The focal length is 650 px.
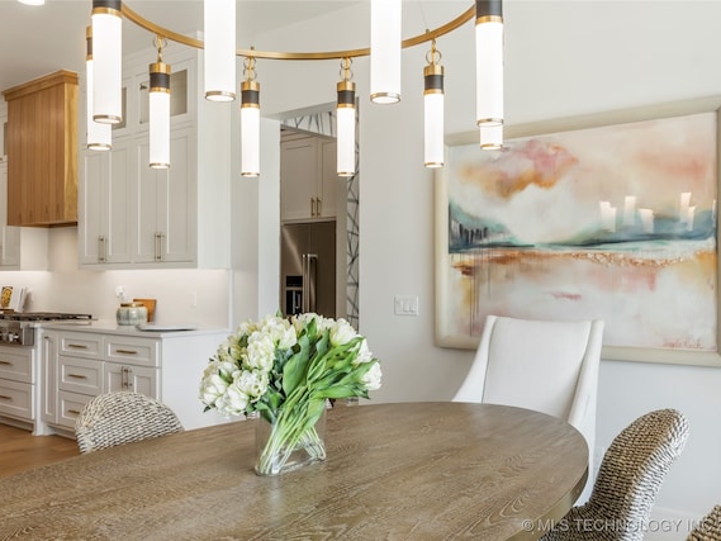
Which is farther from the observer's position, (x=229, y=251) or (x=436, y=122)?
(x=229, y=251)

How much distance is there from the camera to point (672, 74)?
2.99 metres

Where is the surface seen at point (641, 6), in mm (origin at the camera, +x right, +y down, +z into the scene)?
(1325, -1243, 3070)

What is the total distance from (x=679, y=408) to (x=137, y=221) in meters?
3.89

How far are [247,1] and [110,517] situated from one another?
11.3 feet

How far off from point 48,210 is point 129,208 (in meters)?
1.15

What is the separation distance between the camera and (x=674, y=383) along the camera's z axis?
2.95 meters

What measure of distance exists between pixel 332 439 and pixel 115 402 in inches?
29.0

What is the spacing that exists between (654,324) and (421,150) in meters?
1.60

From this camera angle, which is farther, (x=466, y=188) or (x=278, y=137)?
(x=278, y=137)

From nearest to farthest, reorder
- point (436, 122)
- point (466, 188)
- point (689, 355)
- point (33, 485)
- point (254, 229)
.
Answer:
point (33, 485)
point (436, 122)
point (689, 355)
point (466, 188)
point (254, 229)

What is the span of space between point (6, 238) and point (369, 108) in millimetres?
4161

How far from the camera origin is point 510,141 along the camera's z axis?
11.2 feet

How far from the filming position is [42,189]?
5705 millimetres

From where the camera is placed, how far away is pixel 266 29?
14.6 feet

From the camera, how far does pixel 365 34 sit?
158 inches

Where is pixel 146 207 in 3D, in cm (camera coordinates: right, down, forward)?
(-164, -48, 490)

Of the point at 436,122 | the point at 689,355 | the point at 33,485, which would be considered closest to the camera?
the point at 33,485

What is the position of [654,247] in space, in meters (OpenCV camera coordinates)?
(1.35, -0.10, 2.98)

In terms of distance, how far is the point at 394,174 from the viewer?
12.8 ft

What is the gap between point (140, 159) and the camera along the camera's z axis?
4949mm

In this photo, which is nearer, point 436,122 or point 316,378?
point 316,378

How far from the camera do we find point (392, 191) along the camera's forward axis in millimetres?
3924
